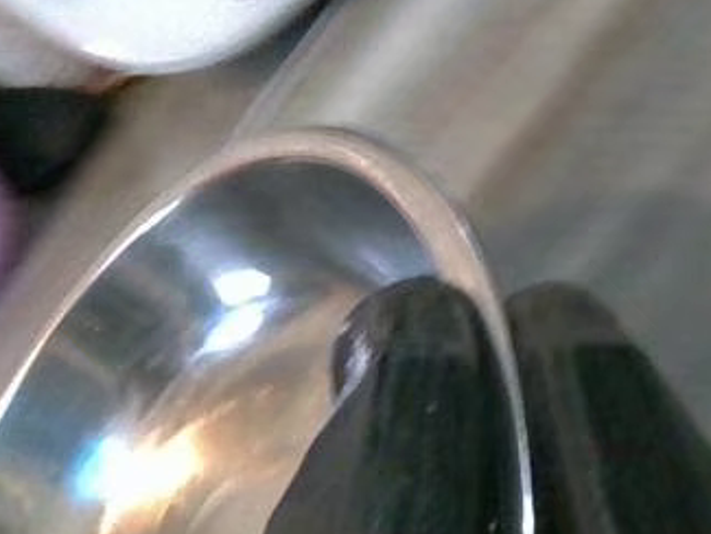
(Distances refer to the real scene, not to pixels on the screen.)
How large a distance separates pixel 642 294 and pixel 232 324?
0.083m

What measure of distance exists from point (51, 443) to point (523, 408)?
0.148m

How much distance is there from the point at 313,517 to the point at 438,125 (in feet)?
0.623

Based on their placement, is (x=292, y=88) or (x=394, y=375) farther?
(x=292, y=88)

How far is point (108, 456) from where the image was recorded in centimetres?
19.8

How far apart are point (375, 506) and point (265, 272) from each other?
0.118 metres

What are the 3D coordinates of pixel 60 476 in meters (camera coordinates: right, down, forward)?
(-0.063, 0.045, 0.198)

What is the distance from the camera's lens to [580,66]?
0.208 m

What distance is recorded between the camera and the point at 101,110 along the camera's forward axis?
57.0 cm

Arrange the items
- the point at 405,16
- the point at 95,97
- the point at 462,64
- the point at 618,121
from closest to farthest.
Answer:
the point at 618,121 < the point at 462,64 < the point at 405,16 < the point at 95,97

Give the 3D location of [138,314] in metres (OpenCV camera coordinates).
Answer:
(-0.044, 0.010, 0.189)

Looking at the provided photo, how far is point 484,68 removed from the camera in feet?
0.803

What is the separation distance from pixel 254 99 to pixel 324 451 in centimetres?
31.0

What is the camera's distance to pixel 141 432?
19.7 cm

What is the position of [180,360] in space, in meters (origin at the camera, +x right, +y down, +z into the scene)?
(-0.037, 0.020, 0.193)

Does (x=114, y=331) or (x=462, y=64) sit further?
(x=462, y=64)

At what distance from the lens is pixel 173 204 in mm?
174

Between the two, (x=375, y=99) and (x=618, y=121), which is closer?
(x=618, y=121)

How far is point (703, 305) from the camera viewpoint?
0.138 m

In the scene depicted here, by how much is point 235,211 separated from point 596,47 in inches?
3.86

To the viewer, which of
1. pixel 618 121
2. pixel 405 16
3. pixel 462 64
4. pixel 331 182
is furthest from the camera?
pixel 405 16

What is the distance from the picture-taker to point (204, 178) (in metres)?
0.166

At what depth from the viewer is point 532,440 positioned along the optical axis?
71mm
